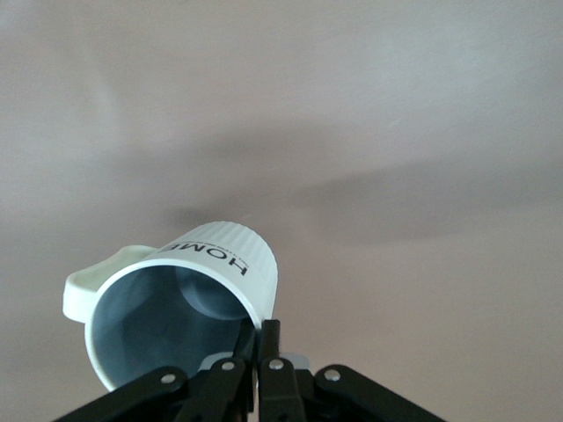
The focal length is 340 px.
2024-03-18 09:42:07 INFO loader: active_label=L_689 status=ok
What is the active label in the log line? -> L_689
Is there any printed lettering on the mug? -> Yes, the mug has dark lettering printed on its side.
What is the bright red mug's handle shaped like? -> The mug is white, not red; its handle is a rounded loop.
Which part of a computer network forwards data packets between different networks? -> A router
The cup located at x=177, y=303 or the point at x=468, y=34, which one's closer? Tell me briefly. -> Closer: the cup located at x=177, y=303
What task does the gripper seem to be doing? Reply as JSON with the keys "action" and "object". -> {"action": "gripping or handling", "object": "white mug"}
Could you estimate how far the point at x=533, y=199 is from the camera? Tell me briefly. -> Approximately 34.8 cm.
